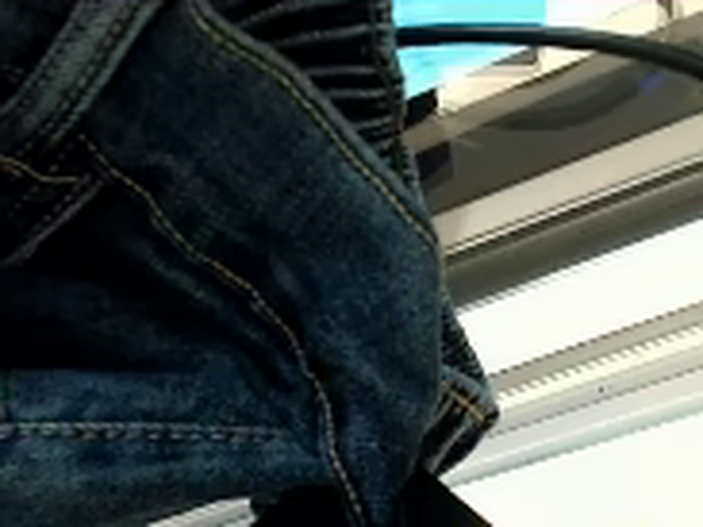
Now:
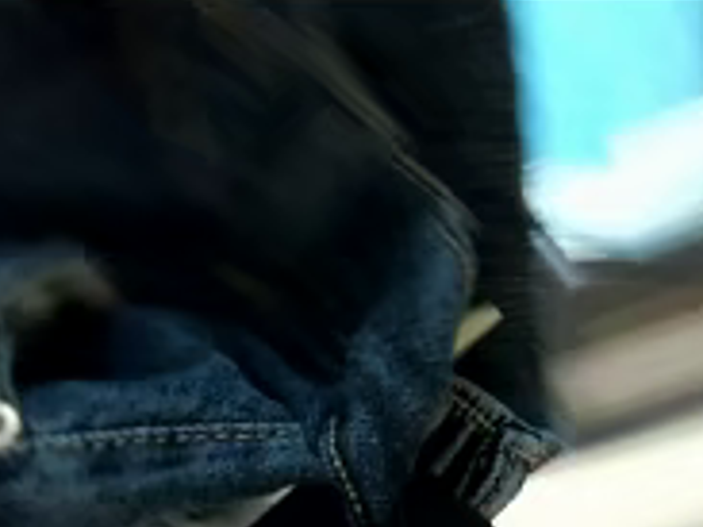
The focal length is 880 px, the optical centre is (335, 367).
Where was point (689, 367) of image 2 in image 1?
[565, 198]
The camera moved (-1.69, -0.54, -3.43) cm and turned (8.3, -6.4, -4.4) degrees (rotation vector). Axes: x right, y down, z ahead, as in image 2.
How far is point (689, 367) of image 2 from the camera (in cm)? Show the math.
Same point in image 1: (565, 198)
Lens distortion: small
Corrected for the turn = (565, 198) rotated by (-8.3, 6.4, 4.4) degrees = (677, 346)
Parallax in y = 346 - 367 = -21 px
Pixels from centre = 346 - 367 = -21 px
Depth = (focal length * move down - pixels from centre * move ahead) / parallax = (880 * (-0.54) - (-21) * (-3.43)) / (-21) = (-475.2 - 72.03) / (-21) = -547.23 / (-21) = 26.1 cm
